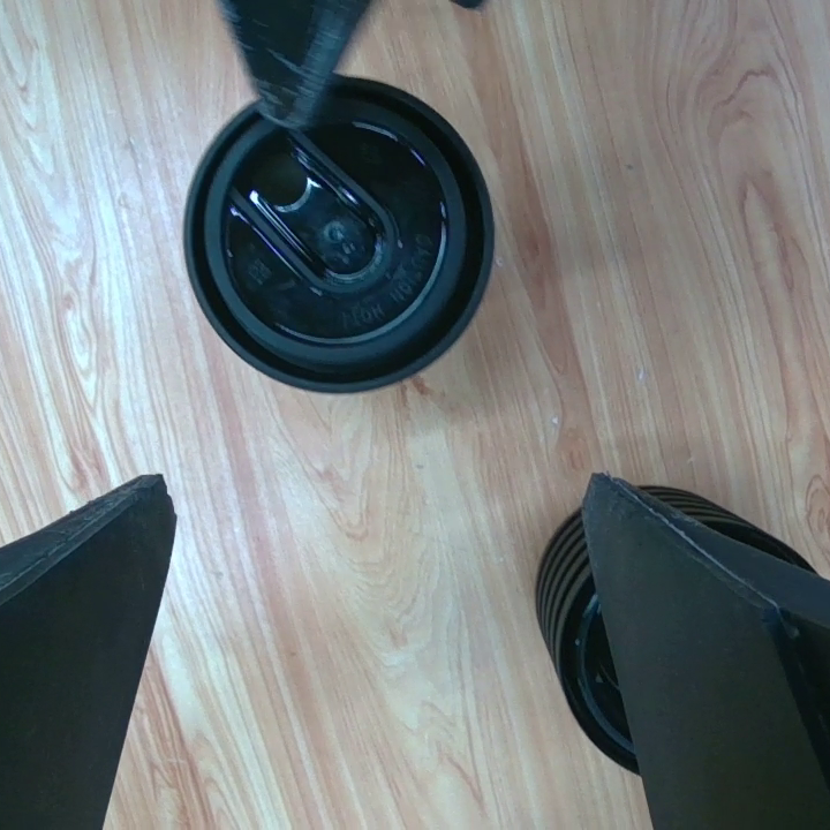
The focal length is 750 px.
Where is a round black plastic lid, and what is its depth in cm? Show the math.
Pixel: (339, 209)
Opposite edges: (194, 285), (487, 193)
Size in pixels = √((487 - 194)² + (285 - 193)²) = 307 px
Physical size ≈ 8.4 cm
Distance from the camera = focal length × physical size / size in pixels = 750 × 8.4 / 307 = 20.5 cm
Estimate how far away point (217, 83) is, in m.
0.300
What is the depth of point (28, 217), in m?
0.304
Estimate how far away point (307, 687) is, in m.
0.320
